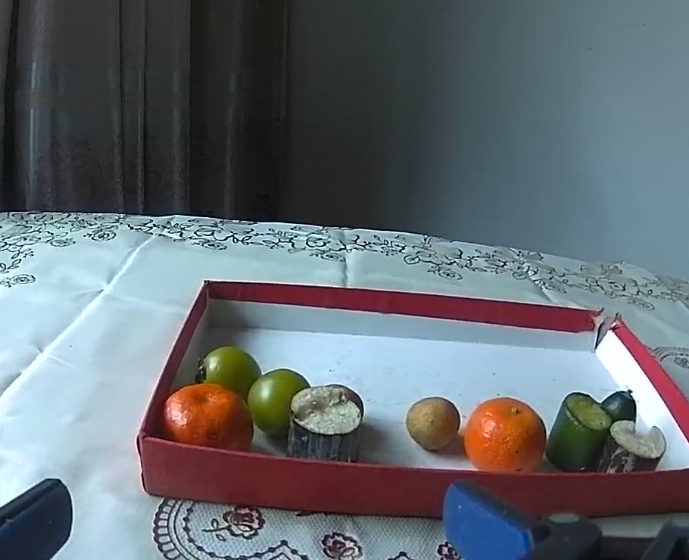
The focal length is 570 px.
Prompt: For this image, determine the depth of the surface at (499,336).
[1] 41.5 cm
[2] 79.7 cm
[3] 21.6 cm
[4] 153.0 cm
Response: [1]

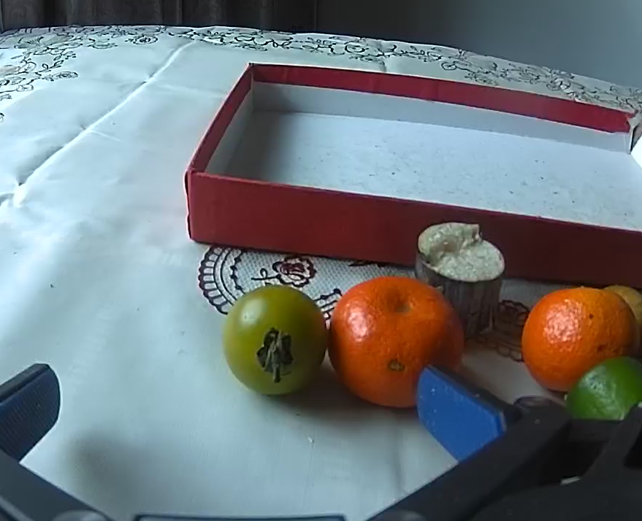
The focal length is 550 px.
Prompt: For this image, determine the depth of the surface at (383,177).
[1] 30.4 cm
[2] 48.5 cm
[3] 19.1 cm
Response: [1]

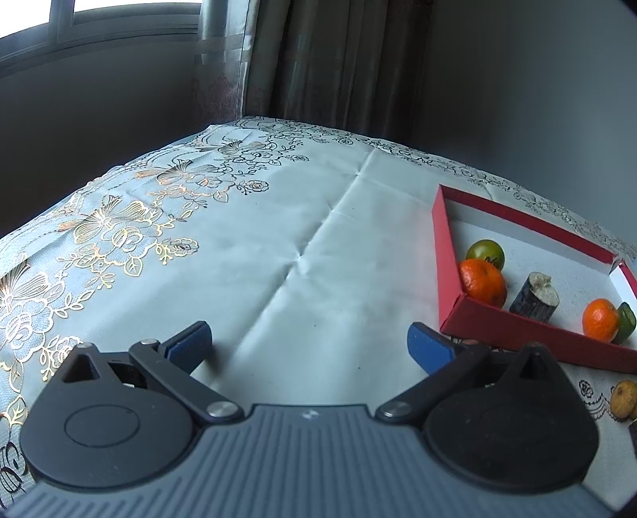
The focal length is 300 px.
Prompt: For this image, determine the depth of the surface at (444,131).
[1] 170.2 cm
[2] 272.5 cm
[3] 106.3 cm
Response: [3]

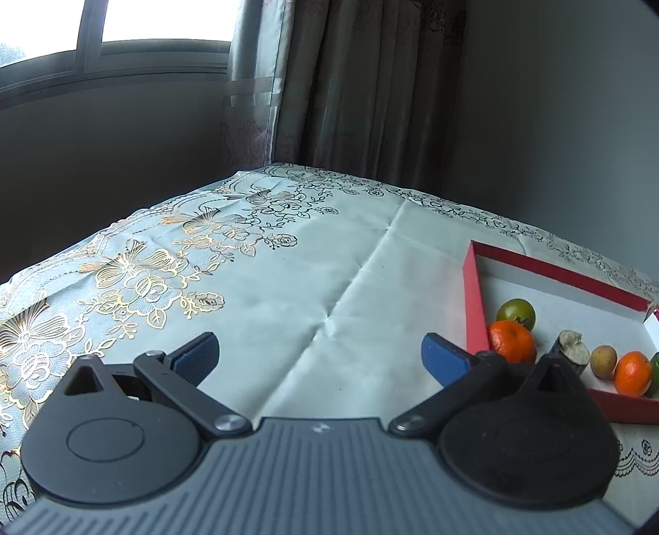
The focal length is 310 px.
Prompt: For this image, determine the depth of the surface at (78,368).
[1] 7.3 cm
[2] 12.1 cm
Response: [1]

